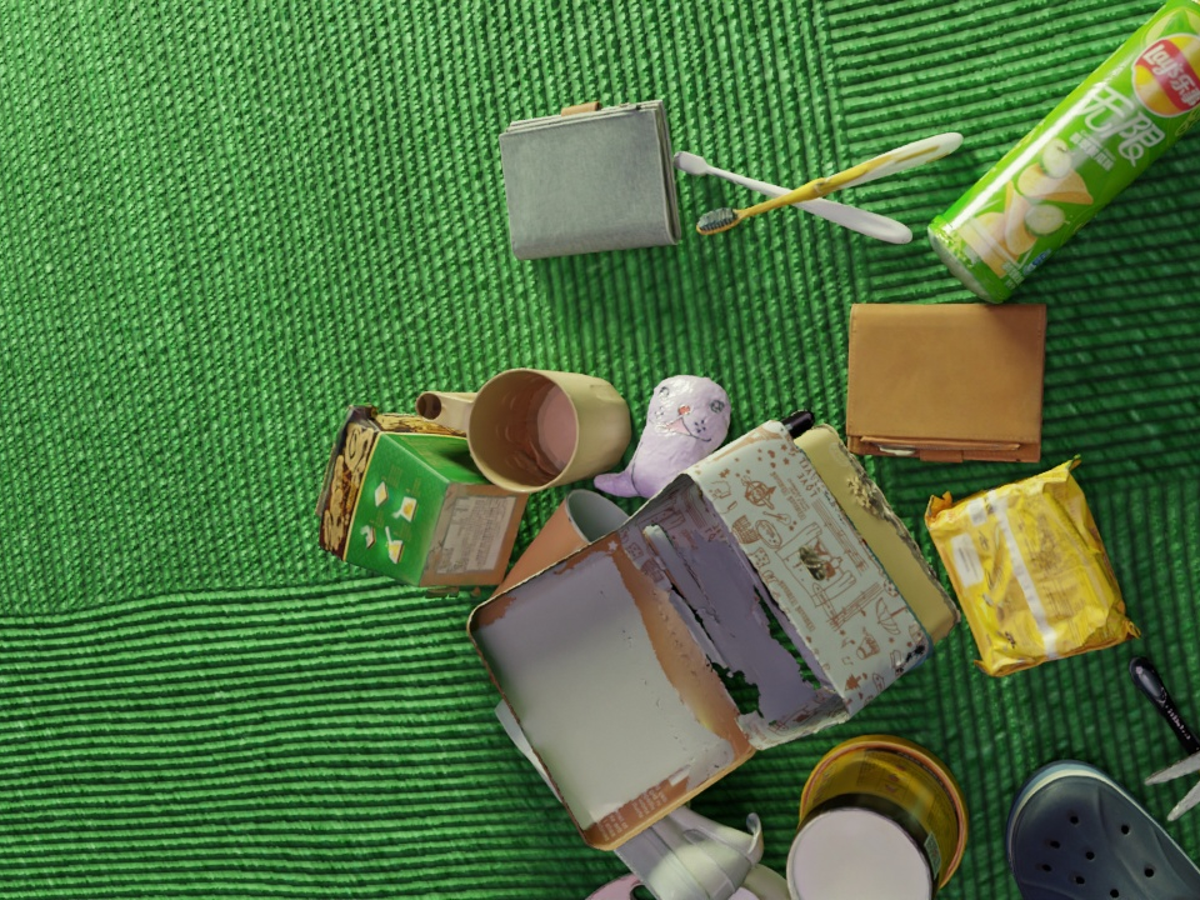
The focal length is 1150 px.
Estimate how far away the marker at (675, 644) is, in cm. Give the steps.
Opposite edges: (648, 578), (700, 689)
Actual size across the view ≈ 9.0 cm
Apparent size = sqrt((700 - 648)^2 + (689 - 578)^2) = 123 px
Distance = focal length * actual size / apparent size = 1150 * 9.0 / 123 = 84.1 cm
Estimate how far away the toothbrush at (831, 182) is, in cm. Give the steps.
Opposite edges: (697, 231), (962, 140)
Actual size across the view ≈ 19.1 cm
Apparent size = sqrt((962 - 697)^2 + (231 - 140)^2) = 280 px
Distance = focal length * actual size / apparent size = 1150 * 19.1 / 280 = 78.4 cm
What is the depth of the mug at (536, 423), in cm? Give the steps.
Opposite edges: (416, 401), (631, 435)
Actual size across the view ≈ 15.6 cm
Apparent size = sqrt((631 - 416)^2 + (435 - 401)^2) = 218 px
Distance = focal length * actual size / apparent size = 1150 * 15.6 / 218 = 82.3 cm
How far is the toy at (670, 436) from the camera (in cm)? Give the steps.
Opposite edges: (706, 377), (627, 497)
Actual size across the view ≈ 10.3 cm
Apparent size = sqrt((706 - 627)^2 + (497 - 377)^2) = 144 px
Distance = focal length * actual size / apparent size = 1150 * 10.3 / 144 = 82.3 cm
